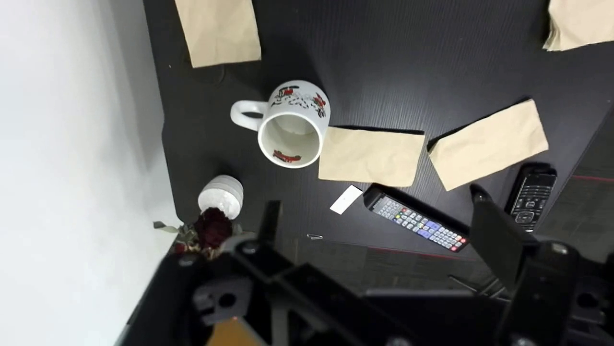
Query: Could you estimate how far pixel (62,56) is from the camera? Round it.
Result: Approximately 0.44m.
Query: What distance is there between pixel (534,62) and pixel (28,146)? Round it.
Result: approx 0.66m
Query: Would pixel (28,146) be more than 0.2m from the camera in this shot? (Y/N)
Result: Y
Query: What's farther from the viewpoint: pixel (490,94) or pixel (145,242)?
Result: Pixel (145,242).
Query: is the camera less than 1m away from pixel (69,66)
(Y/N)
Result: Y
